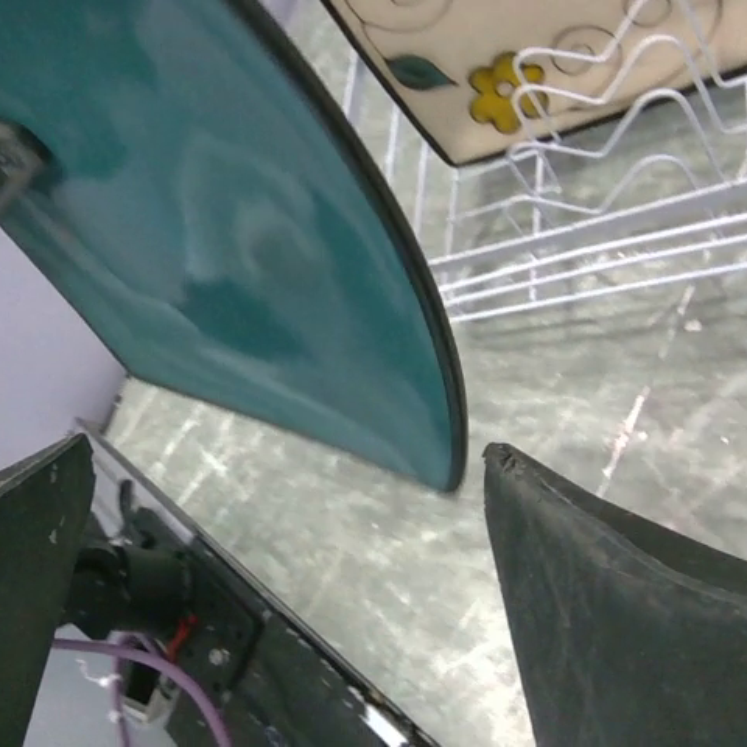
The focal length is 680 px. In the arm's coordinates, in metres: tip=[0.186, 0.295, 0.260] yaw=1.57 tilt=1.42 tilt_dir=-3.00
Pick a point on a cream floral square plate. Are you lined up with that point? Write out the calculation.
Cream floral square plate: at (459, 55)
Spot straight below the gripper: (682, 595)
Error right in the picture ~ -0.013 m
Error up in the picture ~ 0.286 m
Picture right, in the arm's axes = (cos(yaw), sin(yaw)) = (cos(1.57), sin(1.57)) = (0.001, 1.000)
Picture up, in the arm's axes = (-sin(yaw), cos(yaw)) = (-1.000, 0.001)
Move = error right * picture right + error up * picture up = -0.013 * (0.001, 1.000) + 0.286 * (-1.000, 0.001) = (-0.286, -0.013) m
Goal = tip + move = (0.186, 0.295) + (-0.286, -0.013) = (-0.100, 0.282) m
Distance to move = sqrt((-0.286)**2 + (-0.013)**2) = 0.286 m
Lined up (within 0.02 m)? 0.286 >= 0.02, so no
